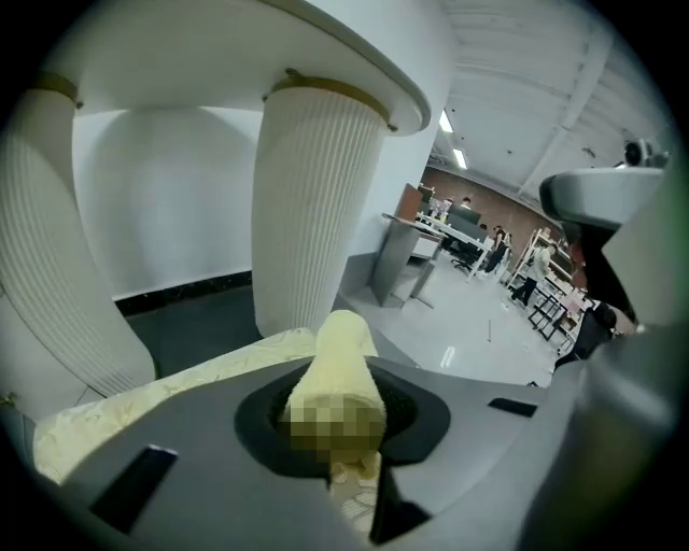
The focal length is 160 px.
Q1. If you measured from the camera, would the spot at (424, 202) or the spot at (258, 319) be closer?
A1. The spot at (258, 319)

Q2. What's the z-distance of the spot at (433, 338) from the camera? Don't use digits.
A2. One hundred twenty-six centimetres

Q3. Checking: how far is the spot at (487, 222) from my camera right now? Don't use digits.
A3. Three hundred eighty-three centimetres

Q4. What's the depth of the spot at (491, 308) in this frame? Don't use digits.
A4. Two hundred five centimetres

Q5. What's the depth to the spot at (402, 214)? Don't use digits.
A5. One hundred thirty-eight centimetres

